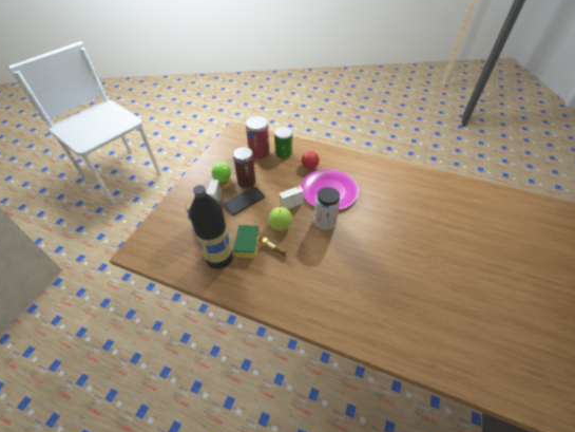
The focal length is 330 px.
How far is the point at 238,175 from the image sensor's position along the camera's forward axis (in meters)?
1.206

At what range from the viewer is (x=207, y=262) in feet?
3.352

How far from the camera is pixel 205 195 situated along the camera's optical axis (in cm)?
82.9

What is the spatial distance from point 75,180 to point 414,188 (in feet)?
7.754

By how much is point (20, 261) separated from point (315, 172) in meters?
1.568

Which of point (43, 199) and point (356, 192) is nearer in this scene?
point (356, 192)

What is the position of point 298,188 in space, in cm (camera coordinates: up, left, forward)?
(9.7, -3.7, 115.9)

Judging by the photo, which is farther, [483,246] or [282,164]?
[282,164]

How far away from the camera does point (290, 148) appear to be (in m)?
1.335

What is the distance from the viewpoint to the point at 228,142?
143.8 centimetres

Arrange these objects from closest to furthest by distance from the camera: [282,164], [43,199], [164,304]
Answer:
[282,164] → [164,304] → [43,199]

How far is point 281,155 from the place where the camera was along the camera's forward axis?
1.349 m

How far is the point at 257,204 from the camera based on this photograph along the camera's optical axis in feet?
3.947

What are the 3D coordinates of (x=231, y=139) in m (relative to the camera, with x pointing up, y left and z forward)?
(0.336, 0.246, 1.447)

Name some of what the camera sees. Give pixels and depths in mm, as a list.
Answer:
- jar [257, 136]: 1271 mm
- box [291, 198]: 1151 mm
- bottle [210, 228]: 877 mm
- phone [244, 201]: 1203 mm

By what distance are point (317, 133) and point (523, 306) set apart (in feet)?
6.874

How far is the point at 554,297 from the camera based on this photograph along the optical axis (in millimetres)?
963

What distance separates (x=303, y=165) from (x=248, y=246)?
17.13 inches
